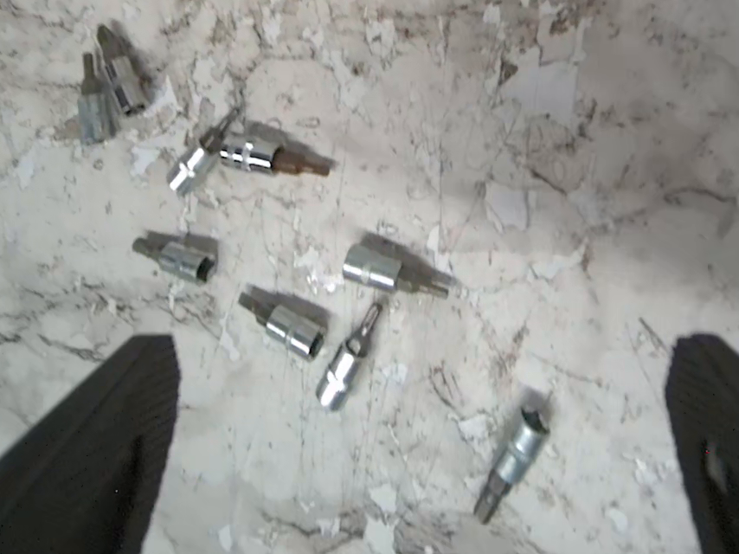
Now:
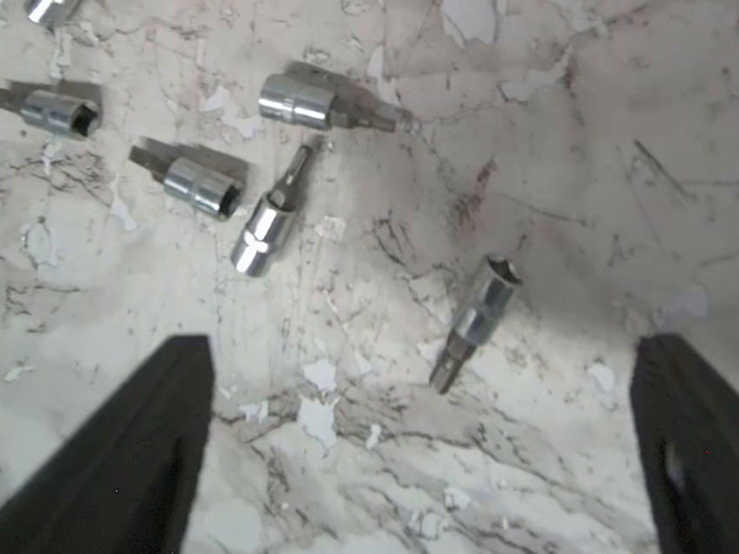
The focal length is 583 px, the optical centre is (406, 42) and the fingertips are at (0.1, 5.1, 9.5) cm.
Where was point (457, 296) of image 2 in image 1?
[497, 439]
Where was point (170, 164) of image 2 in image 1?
[270, 310]
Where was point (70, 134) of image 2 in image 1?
[194, 279]
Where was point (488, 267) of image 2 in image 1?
[521, 415]
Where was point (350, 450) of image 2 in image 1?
out of view
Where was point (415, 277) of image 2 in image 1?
[463, 419]
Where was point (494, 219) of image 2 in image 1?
[527, 375]
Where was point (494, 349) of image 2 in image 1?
[527, 487]
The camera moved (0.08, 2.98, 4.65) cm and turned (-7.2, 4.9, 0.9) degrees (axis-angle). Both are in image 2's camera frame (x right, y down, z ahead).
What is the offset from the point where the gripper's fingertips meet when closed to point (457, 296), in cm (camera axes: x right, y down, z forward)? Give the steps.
In image 1: (497, 439)
Lens distortion: small, but non-square pixels can throw off triangulation
Estimated depth: about 14.3 cm
Right of the camera: about 1.3 cm
Down from the camera: about 5.8 cm
Offset = (right, down, depth) - fingertips = (1.3, 5.8, 14.3) - (0.1, 5.1, 9.5) = (1.2, 0.7, 4.8) cm
Between the fingers? no
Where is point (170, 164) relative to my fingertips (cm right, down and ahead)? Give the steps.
In image 1: (270, 310)
Lens distortion: small, but non-square pixels can throw off triangulation
Estimated depth: about 15.3 cm
Right of the camera: about -6.2 cm
Down from the camera: about 3.0 cm
Offset = (right, down, depth) - fingertips = (-6.2, 3.0, 15.3) - (0.1, 5.1, 9.5) = (-6.3, -2.1, 5.8) cm
Between the fingers? no
